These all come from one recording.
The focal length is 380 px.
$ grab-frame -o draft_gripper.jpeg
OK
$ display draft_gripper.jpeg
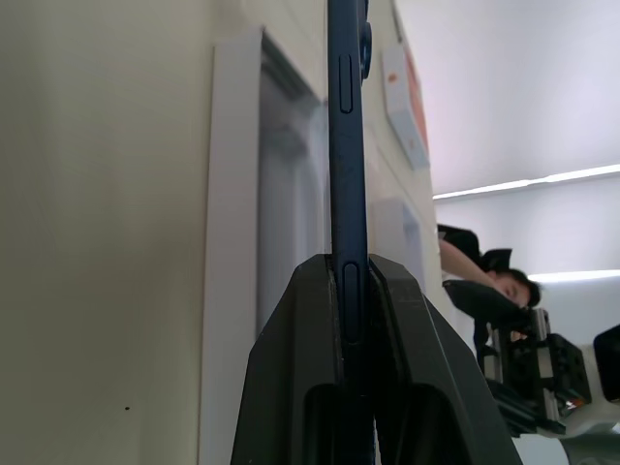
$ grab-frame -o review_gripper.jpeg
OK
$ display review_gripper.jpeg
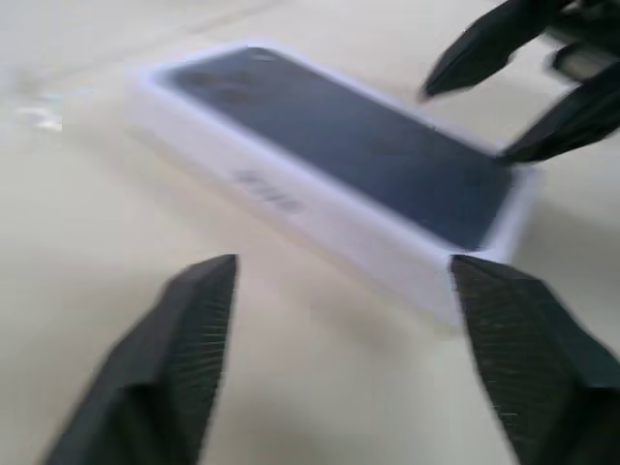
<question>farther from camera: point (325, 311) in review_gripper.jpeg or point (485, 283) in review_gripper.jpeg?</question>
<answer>Point (325, 311) in review_gripper.jpeg, by depth.</answer>
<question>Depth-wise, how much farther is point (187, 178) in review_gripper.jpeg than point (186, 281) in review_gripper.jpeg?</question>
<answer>It's 97 millimetres deeper.</answer>
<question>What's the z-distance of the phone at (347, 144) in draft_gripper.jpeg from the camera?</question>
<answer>Somewhere near 90 millimetres.</answer>
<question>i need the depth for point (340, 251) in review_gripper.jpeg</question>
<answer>The depth is 155 millimetres.</answer>
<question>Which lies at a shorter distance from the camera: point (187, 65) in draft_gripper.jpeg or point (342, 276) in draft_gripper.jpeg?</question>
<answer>The closer one is point (342, 276) in draft_gripper.jpeg.</answer>
